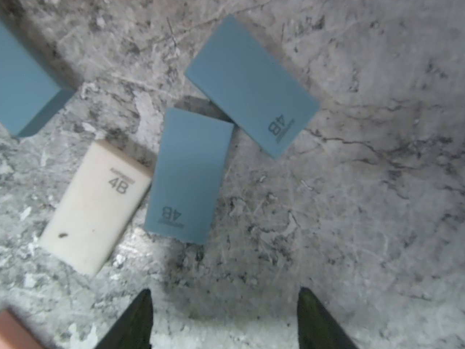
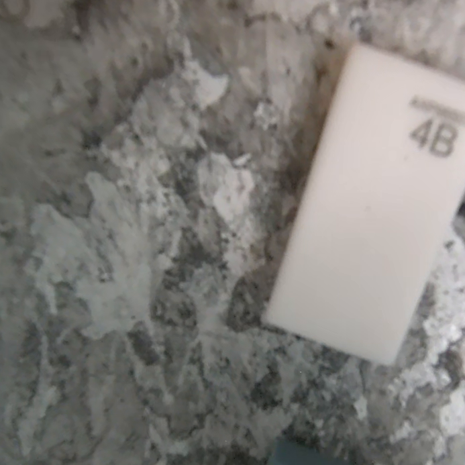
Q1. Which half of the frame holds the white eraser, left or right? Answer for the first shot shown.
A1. Left

